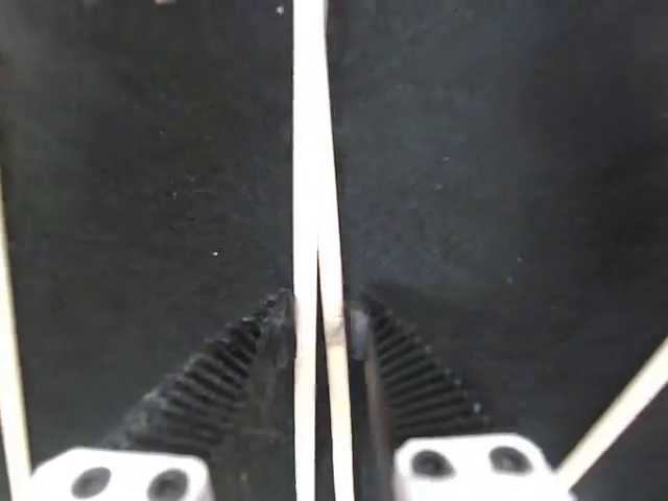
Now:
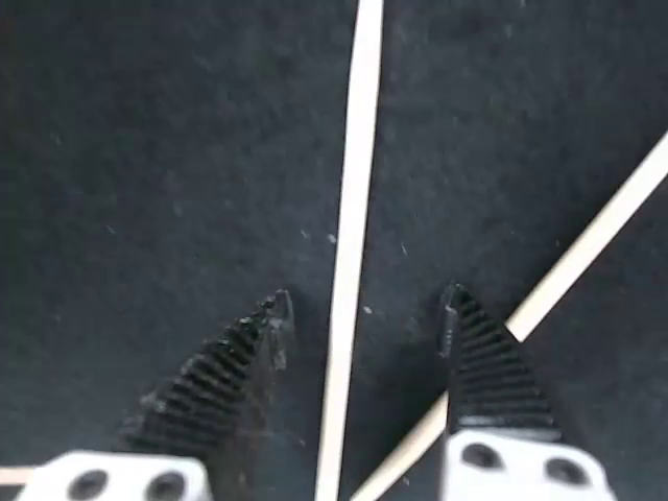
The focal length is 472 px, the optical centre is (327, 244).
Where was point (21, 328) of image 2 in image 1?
out of view
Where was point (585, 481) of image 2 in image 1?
on the gripper
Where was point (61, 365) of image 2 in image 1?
out of view
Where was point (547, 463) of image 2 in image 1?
on the gripper
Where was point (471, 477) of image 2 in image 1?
on the gripper
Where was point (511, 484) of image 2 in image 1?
on the gripper
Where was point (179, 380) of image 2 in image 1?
on the gripper
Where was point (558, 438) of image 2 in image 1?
on the gripper
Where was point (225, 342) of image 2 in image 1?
on the gripper
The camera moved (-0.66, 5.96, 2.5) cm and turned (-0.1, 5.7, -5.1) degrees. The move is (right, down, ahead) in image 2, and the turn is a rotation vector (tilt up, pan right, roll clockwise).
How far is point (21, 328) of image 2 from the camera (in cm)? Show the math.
Same point in image 1: out of view, so can't triangulate
Depth by eye: about 12.6 cm
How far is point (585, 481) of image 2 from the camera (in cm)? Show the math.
Same point in image 1: it moves with the camera, so can't triangulate
Depth by eye: about 7.2 cm
